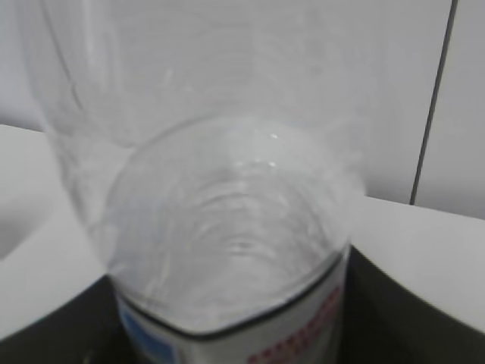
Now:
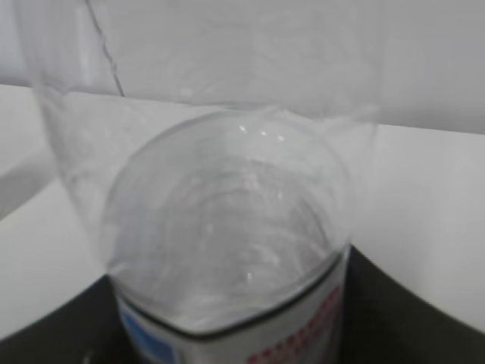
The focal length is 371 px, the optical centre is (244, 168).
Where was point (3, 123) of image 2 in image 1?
out of view
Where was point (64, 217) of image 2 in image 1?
[41, 276]
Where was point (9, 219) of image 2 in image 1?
out of view
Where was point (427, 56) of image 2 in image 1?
[353, 142]
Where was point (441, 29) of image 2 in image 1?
[362, 125]
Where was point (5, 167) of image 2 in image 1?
out of view
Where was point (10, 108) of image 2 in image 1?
out of view
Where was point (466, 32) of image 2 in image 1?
[381, 129]
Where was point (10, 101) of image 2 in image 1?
out of view
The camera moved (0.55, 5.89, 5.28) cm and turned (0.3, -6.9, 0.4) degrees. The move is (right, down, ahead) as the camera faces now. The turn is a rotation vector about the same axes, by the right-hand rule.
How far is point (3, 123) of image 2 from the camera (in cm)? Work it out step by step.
Same point in image 1: out of view, so can't triangulate
Depth by eye ≈ 46.6 cm
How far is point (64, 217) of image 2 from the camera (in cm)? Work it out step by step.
Same point in image 1: (41, 276)
Lens distortion: small
With the camera's turn undone = (41, 276) rotated by (-0.3, 6.9, -0.4) degrees = (96, 273)
Shift in y = 273 − 217 = 56 px
Pixels from centre = 273 − 168 = 105 px
Depth = (focal length × move down − pixels from centre × move ahead) ÷ shift = (371 × 5.89 − 105 × 5.28) ÷ 56 = (2185.19 − 554.4) ÷ 56 = 1630.79 ÷ 56 = 29.1 cm
